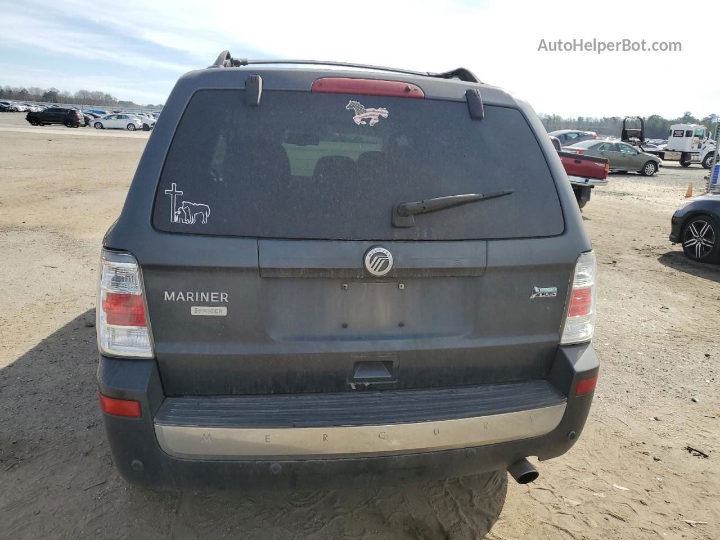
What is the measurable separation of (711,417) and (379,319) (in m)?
3.35

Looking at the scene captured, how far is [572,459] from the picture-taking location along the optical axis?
354 cm

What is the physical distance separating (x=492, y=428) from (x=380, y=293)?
0.76 metres

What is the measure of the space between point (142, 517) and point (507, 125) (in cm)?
273

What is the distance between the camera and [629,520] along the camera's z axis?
2.96 meters

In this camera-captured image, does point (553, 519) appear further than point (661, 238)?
No

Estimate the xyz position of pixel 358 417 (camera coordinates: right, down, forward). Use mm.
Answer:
(-8, 608, 2221)

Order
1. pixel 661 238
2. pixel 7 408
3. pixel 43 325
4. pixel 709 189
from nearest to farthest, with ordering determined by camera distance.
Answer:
pixel 7 408
pixel 43 325
pixel 661 238
pixel 709 189

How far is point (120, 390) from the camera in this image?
2.16 meters

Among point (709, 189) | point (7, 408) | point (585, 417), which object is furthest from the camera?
point (709, 189)

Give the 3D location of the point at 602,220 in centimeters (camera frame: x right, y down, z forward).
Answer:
(614, -124, 1358)

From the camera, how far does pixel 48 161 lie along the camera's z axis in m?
19.7

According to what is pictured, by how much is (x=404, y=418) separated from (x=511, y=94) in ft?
5.50

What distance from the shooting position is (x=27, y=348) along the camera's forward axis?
189 inches

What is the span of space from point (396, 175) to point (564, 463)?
7.68ft

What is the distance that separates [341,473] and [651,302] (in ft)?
20.0

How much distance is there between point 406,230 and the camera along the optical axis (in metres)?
2.30

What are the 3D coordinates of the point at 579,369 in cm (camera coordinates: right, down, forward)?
(102, 46, 249)

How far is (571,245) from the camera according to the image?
2502 millimetres

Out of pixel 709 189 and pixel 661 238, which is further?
pixel 709 189

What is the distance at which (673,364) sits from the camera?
5.11 m

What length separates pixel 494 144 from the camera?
2531mm

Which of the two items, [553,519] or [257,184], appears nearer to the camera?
[257,184]
